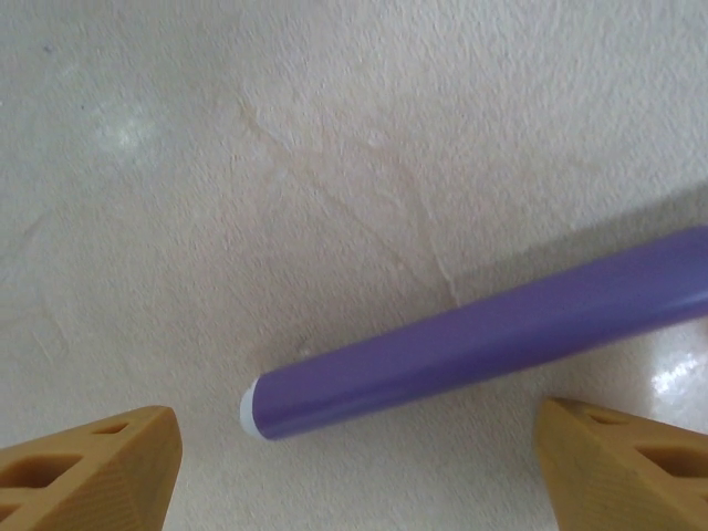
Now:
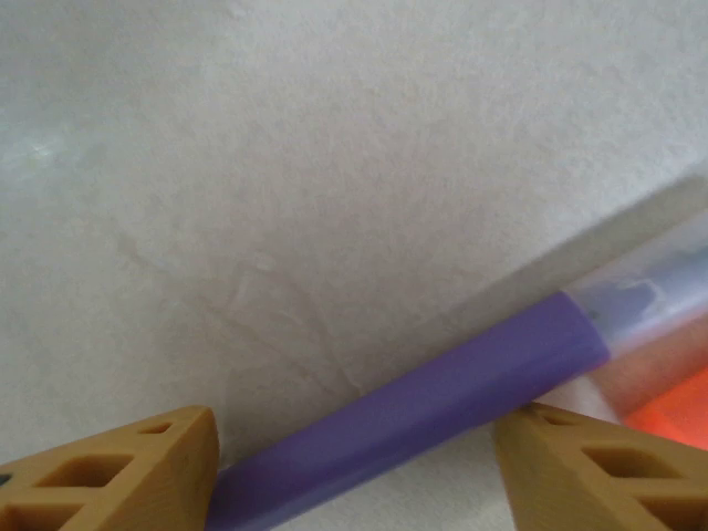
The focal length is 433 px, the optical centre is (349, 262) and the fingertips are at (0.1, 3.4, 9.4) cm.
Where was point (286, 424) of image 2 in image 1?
[370, 313]
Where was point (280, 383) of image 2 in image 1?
[371, 268]
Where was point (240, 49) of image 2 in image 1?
out of view
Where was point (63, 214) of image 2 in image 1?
[196, 79]
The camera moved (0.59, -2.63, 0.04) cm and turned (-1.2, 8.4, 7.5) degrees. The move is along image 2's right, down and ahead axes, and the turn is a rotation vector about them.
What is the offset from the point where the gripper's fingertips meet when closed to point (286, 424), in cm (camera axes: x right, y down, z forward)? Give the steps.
In image 1: (370, 313)
Lens distortion: small
With the camera's turn undone = (370, 313) rotated by (1.2, -8.4, -7.5) degrees = (312, 305)
Parallax in y = 305 − 424 = -119 px
Pixels from centre = 305 − 262 = 43 px
Depth = (focal length × move down − pixels from centre × move ahead) / parallax = (433 × (-2.63) − 43 × 0.04) / (-119) = (-1138.79 − 1.72) / (-119) = -1140.51 / (-119) = 9.6 cm
Right of the camera = (x − centre x) × depth / focal length = (286 − 349) × 9.6 / 433 = -1.4 cm
Down from the camera = (y − centre y) × depth / focal length = (424 − 262) × 9.6 / 433 = 3.6 cm
Offset = (right, down, depth) − fingertips = (-1.4, 3.6, 9.6) − (0.1, 3.4, 9.4) = (-1.5, 0.2, 0.2) cm
Would closing now pinch that exact spot? yes
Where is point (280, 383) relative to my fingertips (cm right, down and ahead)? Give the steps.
In image 1: (371, 268)
Lens distortion: small
With the camera's turn undone = (371, 268) rotated by (1.2, -8.4, -7.5) degrees = (308, 260)
Parallax in y = 260 − 383 = -123 px
Pixels from centre = 260 − 262 = -2 px
Depth = (focal length × move down − pixels from centre × move ahead) / parallax = (433 × (-2.63) − (-2) × 0.04) / (-123) = (-1138.79 − (-0.08)) / (-123) = -1138.71 / (-123) = 9.3 cm
Right of the camera = (x − centre x) × depth / focal length = (280 − 349) × 9.3 / 433 = -1.5 cm
Down from the camera = (y − centre y) × depth / focal length = (383 − 262) × 9.3 / 433 = 2.6 cm
Offset = (right, down, depth) − fingertips = (-1.5, 2.6, 9.3) − (0.1, 3.4, 9.4) = (-1.6, -0.8, -0.1) cm
Would closing now pinch that exact spot? yes
